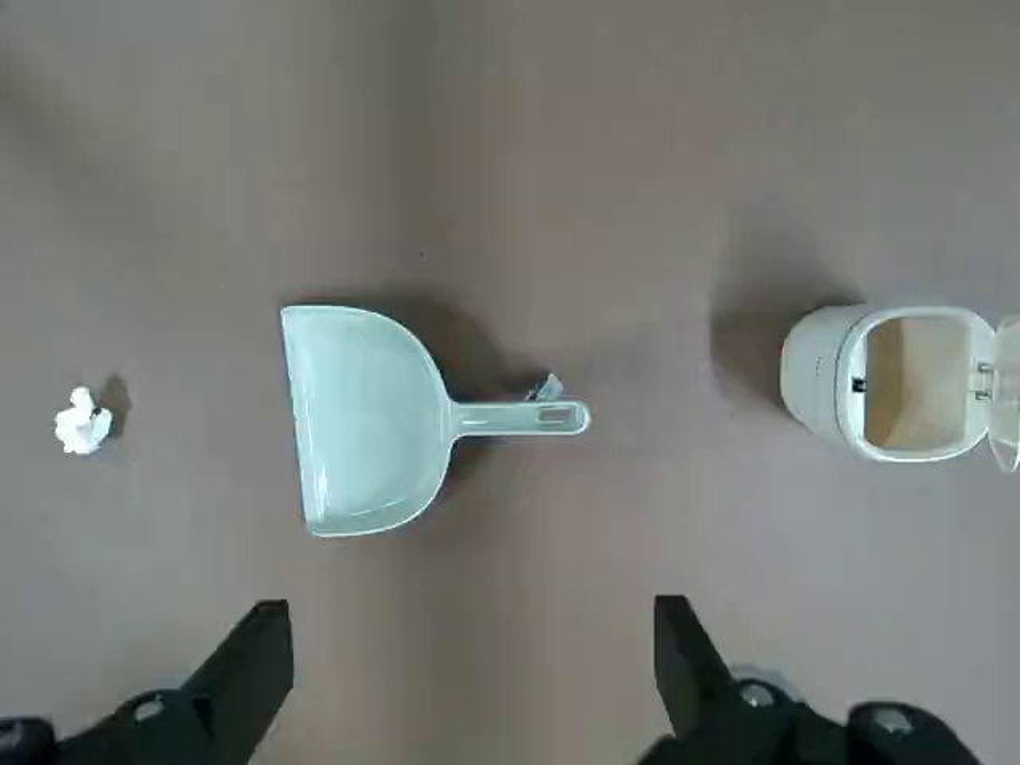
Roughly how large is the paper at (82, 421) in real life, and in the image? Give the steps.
Real size ≈ 5.7 cm
Opposite edges: (64, 450), (94, 405)
Size in pixels = sqrt((94 - 64)^2 + (450 - 405)^2) = 54 px
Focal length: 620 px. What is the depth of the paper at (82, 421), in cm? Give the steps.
Depth = focal length * real size / size in pixels = 620 * 5.7 / 54 = 65.4 cm
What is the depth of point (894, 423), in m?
0.576
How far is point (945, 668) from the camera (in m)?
0.674
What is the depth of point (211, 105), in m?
0.587
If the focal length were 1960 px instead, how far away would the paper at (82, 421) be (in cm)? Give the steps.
Depth = focal length * real size / size in pixels = 1960 * 5.7 / 54 = 206.9 cm
